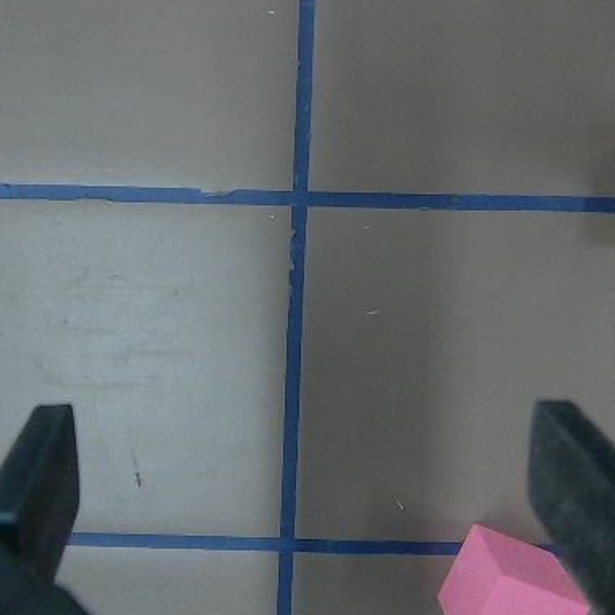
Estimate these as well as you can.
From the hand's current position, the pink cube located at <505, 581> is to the right.
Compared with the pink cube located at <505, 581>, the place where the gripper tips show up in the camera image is higher.
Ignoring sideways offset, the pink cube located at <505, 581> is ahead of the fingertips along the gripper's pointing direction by 251 mm.
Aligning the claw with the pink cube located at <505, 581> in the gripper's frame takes 136 mm to the right and 223 mm down.
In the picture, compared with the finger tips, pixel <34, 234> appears higher.
